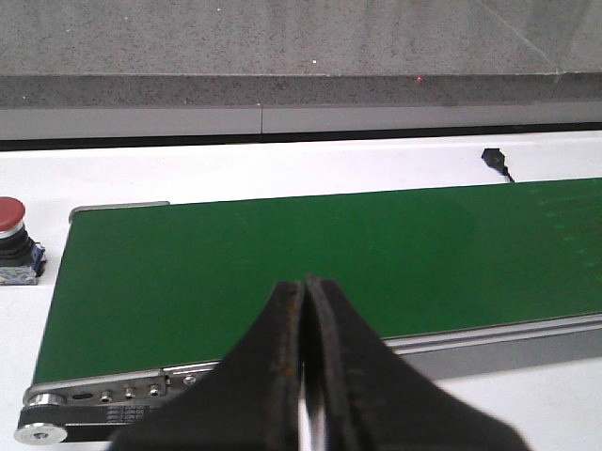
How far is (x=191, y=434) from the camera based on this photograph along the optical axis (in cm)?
5.5

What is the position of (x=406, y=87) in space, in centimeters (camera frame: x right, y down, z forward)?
(12.8, -14.2, 56.2)

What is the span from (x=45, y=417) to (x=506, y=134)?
61.8 centimetres

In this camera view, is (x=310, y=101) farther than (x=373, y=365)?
Yes

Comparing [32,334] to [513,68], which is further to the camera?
[513,68]

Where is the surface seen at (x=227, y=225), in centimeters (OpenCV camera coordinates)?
(-6.2, 1.8, 38.4)

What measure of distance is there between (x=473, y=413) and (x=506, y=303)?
1.044ft

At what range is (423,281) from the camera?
357 millimetres

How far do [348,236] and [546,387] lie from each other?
0.649 feet

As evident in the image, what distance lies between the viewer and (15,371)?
13.83 inches

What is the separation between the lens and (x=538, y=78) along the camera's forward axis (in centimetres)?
58.2

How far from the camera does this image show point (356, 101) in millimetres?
565

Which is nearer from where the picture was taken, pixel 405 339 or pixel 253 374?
pixel 253 374

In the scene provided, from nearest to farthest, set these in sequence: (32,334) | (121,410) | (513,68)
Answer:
1. (121,410)
2. (32,334)
3. (513,68)

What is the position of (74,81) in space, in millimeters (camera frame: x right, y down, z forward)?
(-241, -131, 494)

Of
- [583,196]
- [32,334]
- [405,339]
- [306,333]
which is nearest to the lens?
[306,333]

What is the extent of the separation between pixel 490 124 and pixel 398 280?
1.258ft

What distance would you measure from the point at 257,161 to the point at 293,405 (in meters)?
0.504

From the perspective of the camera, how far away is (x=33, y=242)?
15.96 inches

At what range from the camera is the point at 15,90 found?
1.610ft

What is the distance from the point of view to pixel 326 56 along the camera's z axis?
56.8 cm

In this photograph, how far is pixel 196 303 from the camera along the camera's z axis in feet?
1.073

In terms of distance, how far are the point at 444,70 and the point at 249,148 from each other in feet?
0.840
